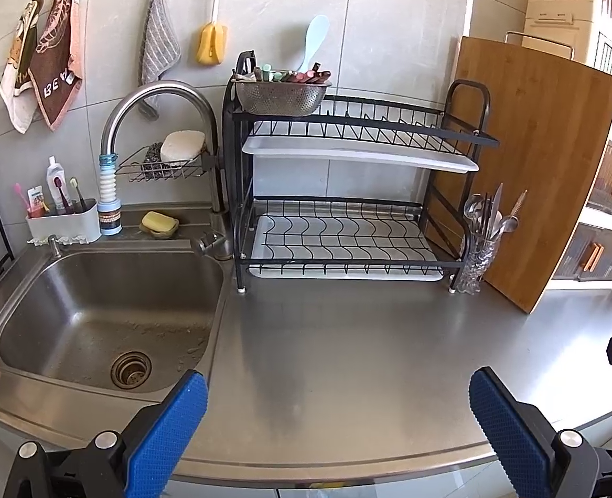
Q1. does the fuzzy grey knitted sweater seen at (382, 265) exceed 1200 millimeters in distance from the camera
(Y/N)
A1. Not found.

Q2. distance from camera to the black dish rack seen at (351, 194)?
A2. 758 millimeters.

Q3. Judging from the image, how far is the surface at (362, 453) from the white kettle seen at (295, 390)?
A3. Can't see any white kettle.

